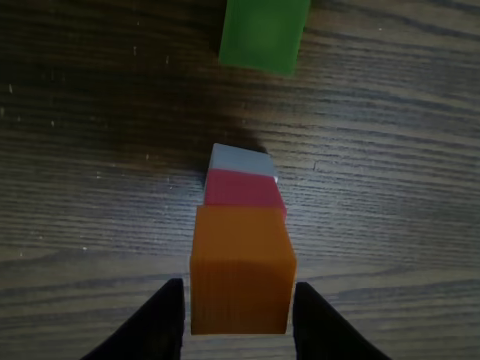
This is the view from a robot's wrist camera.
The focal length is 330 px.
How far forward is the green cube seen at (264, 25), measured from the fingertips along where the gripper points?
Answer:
The fingertips would draw level with the green cube seen at (264, 25) after a forward move of 0.045 m.
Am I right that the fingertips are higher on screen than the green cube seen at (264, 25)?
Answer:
No.
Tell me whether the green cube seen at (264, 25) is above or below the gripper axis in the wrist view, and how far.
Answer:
According to the wrist camera, the green cube seen at (264, 25) sits relative to the claw's center line at 0.073 m up.
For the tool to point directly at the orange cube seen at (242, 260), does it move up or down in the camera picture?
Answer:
Going by the hand-eye camera, the hand must shift toward the orange cube seen at (242, 260) up.
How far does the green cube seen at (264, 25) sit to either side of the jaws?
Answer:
The lateral offset of the green cube seen at (264, 25) from the gripper fingertips is 0.007 m to the right.
